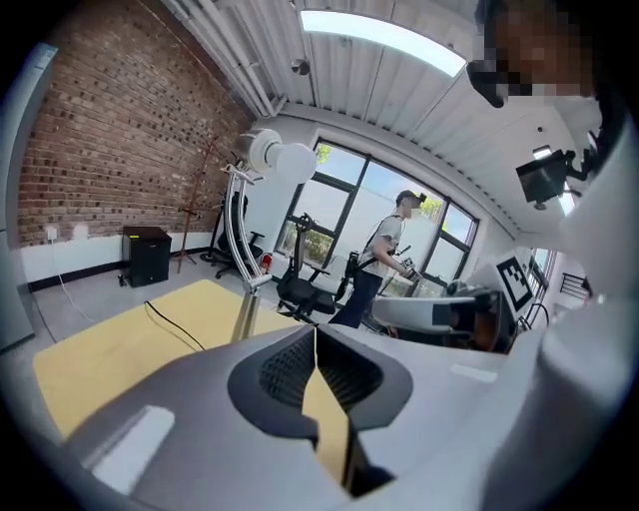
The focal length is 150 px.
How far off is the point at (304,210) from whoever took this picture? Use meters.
2.548 m
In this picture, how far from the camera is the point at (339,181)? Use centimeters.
238.9 cm
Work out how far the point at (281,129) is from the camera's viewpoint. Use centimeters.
209.9 cm
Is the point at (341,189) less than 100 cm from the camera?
No
